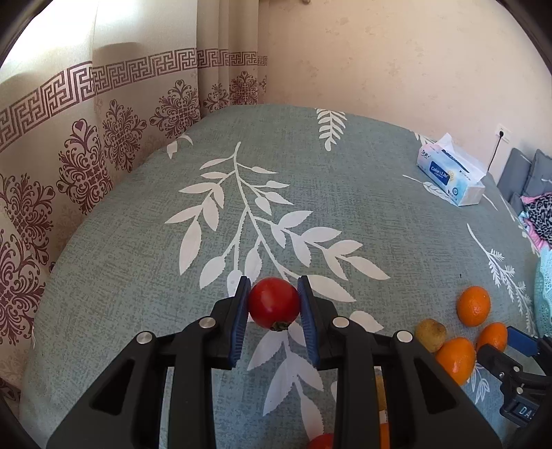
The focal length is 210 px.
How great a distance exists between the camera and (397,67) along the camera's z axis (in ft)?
2.200

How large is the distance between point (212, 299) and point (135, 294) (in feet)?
0.205

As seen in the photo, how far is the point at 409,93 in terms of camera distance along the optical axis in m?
0.744

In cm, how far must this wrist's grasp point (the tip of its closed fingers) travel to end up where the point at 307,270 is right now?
4.7

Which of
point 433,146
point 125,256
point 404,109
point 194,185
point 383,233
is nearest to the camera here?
point 125,256

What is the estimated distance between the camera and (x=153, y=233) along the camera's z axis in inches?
6.80

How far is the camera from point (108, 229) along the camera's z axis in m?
0.163

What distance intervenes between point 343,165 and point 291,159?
7.5 centimetres

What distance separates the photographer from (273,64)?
0.801 m

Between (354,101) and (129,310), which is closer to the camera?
(129,310)

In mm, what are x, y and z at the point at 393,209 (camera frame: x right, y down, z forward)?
(144, -22, 225)

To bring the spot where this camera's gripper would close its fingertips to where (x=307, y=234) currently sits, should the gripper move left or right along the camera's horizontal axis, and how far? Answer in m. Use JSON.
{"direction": "right", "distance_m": 0.032}

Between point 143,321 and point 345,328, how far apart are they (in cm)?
13.4

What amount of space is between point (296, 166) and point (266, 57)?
850 mm

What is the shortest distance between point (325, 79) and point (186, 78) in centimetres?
75.9

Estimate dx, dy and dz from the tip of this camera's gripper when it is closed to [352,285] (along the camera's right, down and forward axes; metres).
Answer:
(0.064, 0.012, 0.029)

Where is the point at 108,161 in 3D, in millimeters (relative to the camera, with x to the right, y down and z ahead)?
(-264, -106, 251)

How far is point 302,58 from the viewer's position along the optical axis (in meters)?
0.760

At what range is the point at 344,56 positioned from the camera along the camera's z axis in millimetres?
711

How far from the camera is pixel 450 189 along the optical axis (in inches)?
9.96

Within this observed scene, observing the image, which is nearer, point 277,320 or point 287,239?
point 277,320

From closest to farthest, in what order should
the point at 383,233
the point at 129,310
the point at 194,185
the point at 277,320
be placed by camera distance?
the point at 277,320
the point at 129,310
the point at 383,233
the point at 194,185

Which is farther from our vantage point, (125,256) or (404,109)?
(404,109)

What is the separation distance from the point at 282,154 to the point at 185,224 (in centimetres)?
17.8

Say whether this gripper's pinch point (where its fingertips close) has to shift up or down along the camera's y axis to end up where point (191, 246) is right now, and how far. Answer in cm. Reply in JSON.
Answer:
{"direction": "up", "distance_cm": 1.9}

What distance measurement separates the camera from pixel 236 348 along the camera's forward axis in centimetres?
6.8

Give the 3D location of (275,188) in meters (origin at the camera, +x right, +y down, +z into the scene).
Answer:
(0.002, -0.044, 0.235)
